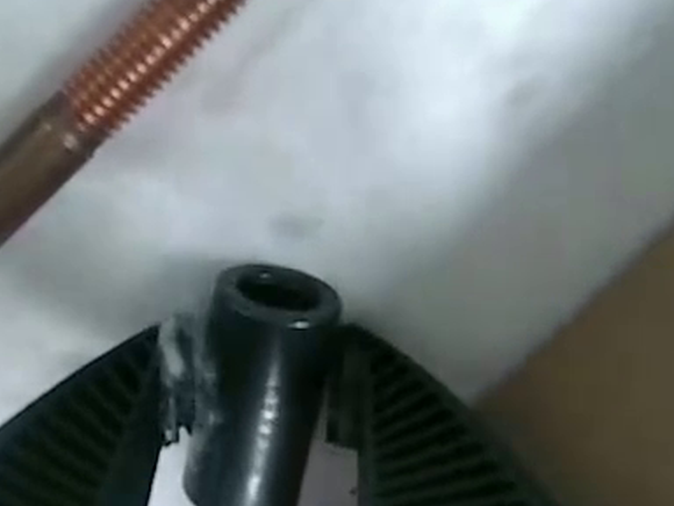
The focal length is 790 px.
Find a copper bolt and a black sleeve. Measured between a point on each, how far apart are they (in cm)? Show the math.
Copper bolt: pixel (16, 190), depth ≈ 9.9 cm
Black sleeve: pixel (260, 406), depth ≈ 10.7 cm
Offset in the image plane ≈ 4.2 cm
Depth offset = 10.7 - 9.9 = 0.8 cm
Distance = sqrt(offset in the image plane^2 + depth offset^2) = sqrt(4.2^2 + 0.8^2) = 4.3 cm
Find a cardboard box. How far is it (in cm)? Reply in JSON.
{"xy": [666, 389], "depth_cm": 9.4}
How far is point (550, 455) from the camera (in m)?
0.102
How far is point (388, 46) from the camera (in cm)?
10.2
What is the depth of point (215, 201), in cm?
10.9
